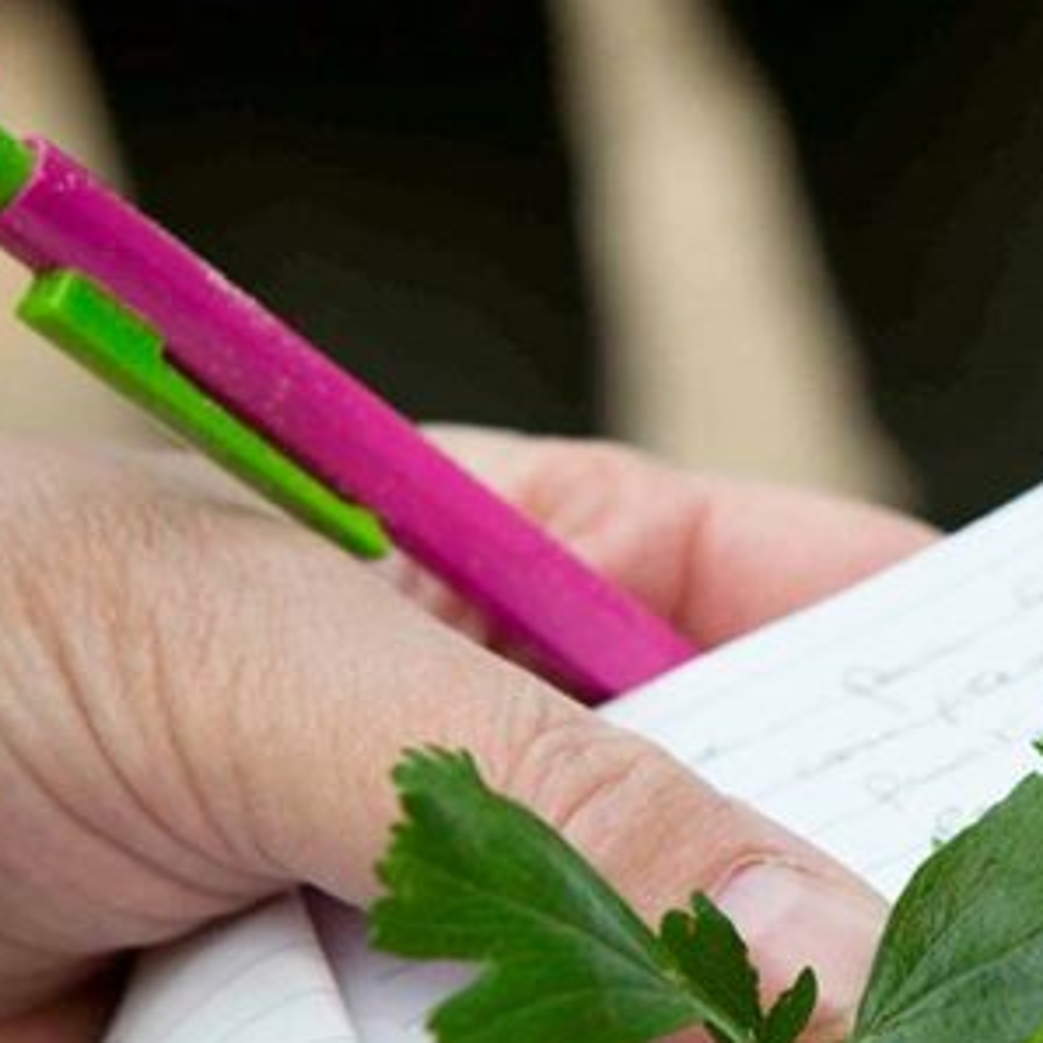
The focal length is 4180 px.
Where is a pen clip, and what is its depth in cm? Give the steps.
Pixel: (187, 404)
Endpoints: (33, 281), (386, 554)
Size in pixels = sqrt((386 - 33)^2 + (554 - 281)^2) = 446 px
True size ≈ 4.0 cm
Distance = focal length * true size / size in pixels = 4180 * 4.0 / 446 = 37.5 cm
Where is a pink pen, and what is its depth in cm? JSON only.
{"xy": [239, 372], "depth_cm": 38.2}
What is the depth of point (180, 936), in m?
0.401
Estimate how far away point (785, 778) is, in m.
0.385
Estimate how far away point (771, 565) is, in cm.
45.6
